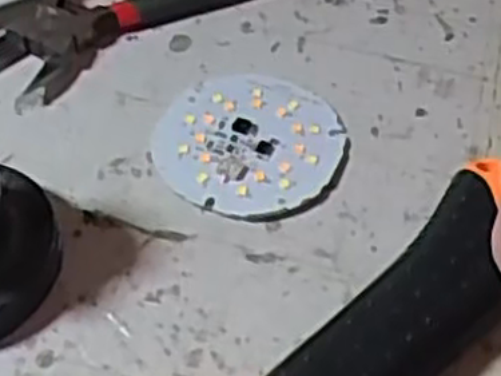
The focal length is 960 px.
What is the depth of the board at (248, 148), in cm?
31.8
